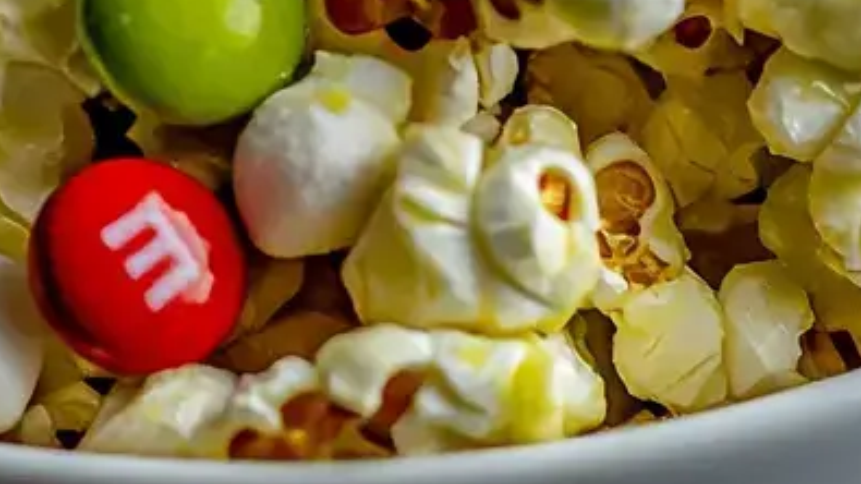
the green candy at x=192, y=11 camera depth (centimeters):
28
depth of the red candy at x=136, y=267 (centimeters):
27
